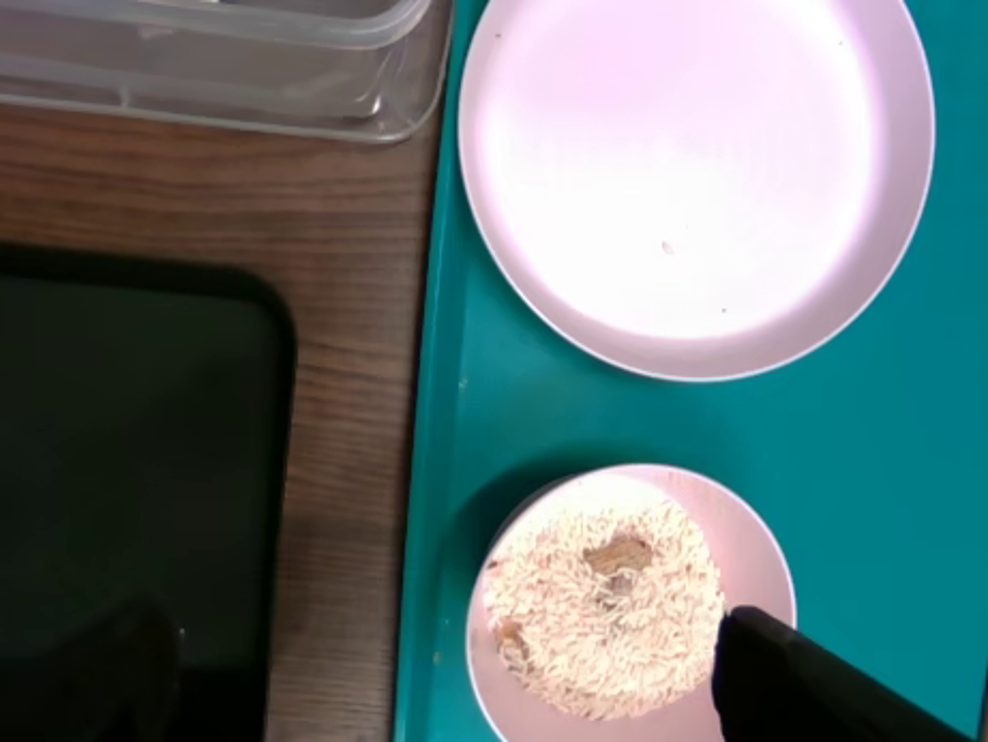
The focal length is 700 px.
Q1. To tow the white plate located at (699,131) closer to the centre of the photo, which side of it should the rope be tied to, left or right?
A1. Left

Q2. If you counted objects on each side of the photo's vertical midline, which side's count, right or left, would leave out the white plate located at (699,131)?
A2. Left

